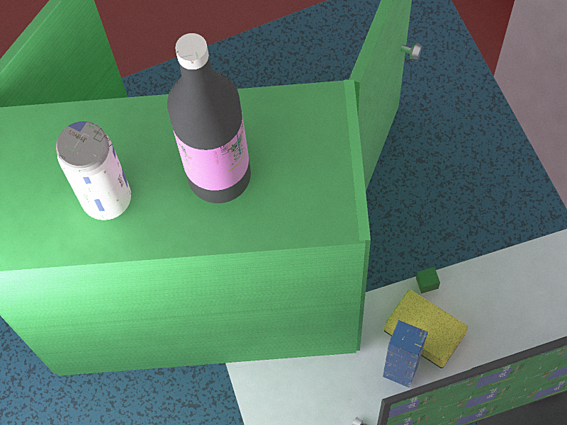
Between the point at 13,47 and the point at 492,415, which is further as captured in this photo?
the point at 492,415

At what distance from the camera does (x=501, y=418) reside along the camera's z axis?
174.4 cm

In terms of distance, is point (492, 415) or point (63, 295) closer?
point (63, 295)

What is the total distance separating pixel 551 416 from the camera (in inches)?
68.60

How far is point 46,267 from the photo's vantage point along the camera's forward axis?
134.3cm

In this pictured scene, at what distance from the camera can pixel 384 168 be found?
1.914 metres

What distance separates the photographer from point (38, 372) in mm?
1807

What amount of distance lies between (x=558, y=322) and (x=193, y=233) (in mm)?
716

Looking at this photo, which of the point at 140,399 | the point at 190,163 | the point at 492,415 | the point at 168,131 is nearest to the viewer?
the point at 190,163

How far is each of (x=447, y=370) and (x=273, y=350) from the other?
273 mm

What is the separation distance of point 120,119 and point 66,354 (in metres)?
0.444

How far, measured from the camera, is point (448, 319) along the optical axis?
177.5cm

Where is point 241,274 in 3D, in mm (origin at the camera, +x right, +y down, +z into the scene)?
(-51, 76, 1413)

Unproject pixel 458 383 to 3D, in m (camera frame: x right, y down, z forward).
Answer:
(0.206, 0.202, 1.368)

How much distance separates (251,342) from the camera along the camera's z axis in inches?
67.00

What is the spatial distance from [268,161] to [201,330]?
346mm

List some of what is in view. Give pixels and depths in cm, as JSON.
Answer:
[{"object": "jar", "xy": [93, 170], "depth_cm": 123.8}, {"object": "bottle", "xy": [208, 125], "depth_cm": 118.4}]

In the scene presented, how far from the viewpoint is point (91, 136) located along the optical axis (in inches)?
48.61
